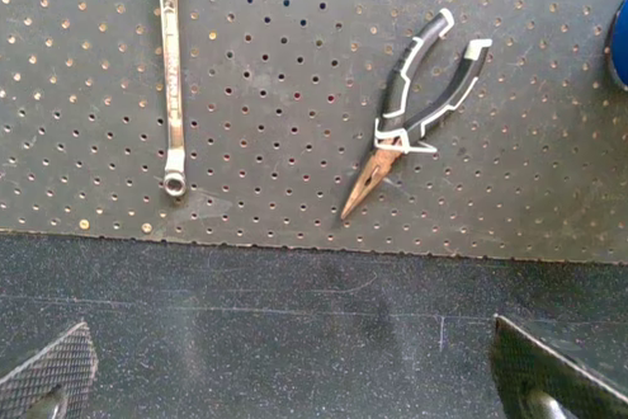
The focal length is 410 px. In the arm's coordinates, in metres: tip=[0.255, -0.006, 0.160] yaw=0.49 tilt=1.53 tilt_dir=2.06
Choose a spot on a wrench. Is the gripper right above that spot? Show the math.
Wrench: pixel (173, 78)
Where the gripper would land: below the picture
Error right in the picture ≈ -0.095 m
Error up in the picture ≈ 0.228 m
Picture right, in the arm's axes = (cos(yaw), sin(yaw)) = (cos(0.49), sin(0.49)) = (0.882, 0.471)
Picture up, in the arm's axes = (-sin(yaw), cos(yaw)) = (-0.471, 0.882)
Move = error right × picture right + error up × picture up = -0.095 × (0.882, 0.471) + 0.228 × (-0.471, 0.882) = (-0.191, 0.156) m
Goal = tip + move = (0.255, -0.006) + (-0.191, 0.156) = (0.064, 0.150) m
Length of the move = √((-0.191)² + 0.156²) = 0.247 m
Lined up (within 0.02 m)? 0.247 ≥ 0.02, so no
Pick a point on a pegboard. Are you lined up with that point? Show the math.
Pegboard: pixel (267, 114)
Where the gripper would land: below the picture
Error right in the picture ≈ -0.025 m
Error up in the picture ≈ 0.239 m
Picture right, in the arm's axes = (cos(yaw), sin(yaw)) = (cos(0.49), sin(0.49)) = (0.882, 0.471)
Picture up, in the arm's axes = (-sin(yaw), cos(yaw)) = (-0.471, 0.882)
Move = error right × picture right + error up × picture up = -0.025 × (0.882, 0.471) + 0.239 × (-0.471, 0.882) = (-0.135, 0.199) m
Goal = tip + move = (0.255, -0.006) + (-0.135, 0.199) = (0.120, 0.193) m
Length of the move = √((-0.135)² + 0.199²) = 0.240 m
Lined up (within 0.02 m)? 0.240 ≥ 0.02, so no
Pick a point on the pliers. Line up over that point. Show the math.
Pliers: pixel (396, 99)
Where the gripper would land: below the picture
Error right in the picture ≈ 0.071 m
Error up in the picture ≈ 0.241 m
Picture right, in the arm's axes = (cos(yaw), sin(yaw)) = (cos(0.49), sin(0.49)) = (0.882, 0.471)
Picture up, in the arm's axes = (-sin(yaw), cos(yaw)) = (-0.471, 0.882)
Move = error right × picture right + error up × picture up = 0.071 × (0.882, 0.471) + 0.241 × (-0.471, 0.882) = (-0.051, 0.246) m
Goal = tip + move = (0.255, -0.006) + (-0.051, 0.246) = (0.204, 0.240) m
Length of the move = √((-0.051)² + 0.246²) = 0.251 m
Already lined up (within 0.02 m)? 0.251 ≥ 0.02, so no
